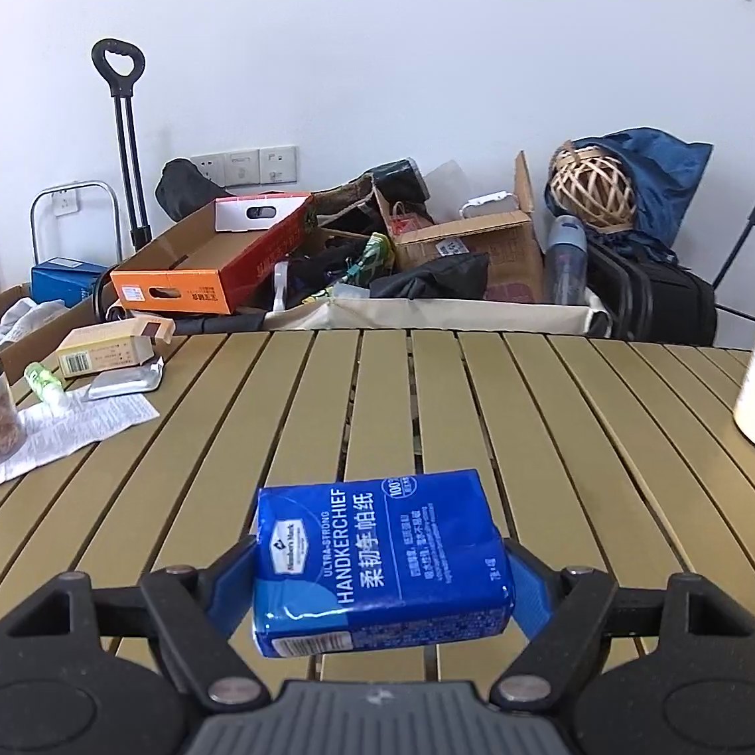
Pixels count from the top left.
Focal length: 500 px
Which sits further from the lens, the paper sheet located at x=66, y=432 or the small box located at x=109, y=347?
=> Farther: the small box
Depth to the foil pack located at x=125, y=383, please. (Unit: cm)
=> I'd say 50.5 centimetres.
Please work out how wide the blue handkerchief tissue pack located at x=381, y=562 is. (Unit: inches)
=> 2.7 inches or so.
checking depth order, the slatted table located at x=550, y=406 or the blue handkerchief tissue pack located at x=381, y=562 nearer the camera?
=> Pretty sure it's the blue handkerchief tissue pack.
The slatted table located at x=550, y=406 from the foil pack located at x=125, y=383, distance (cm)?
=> I get 45.6 centimetres.
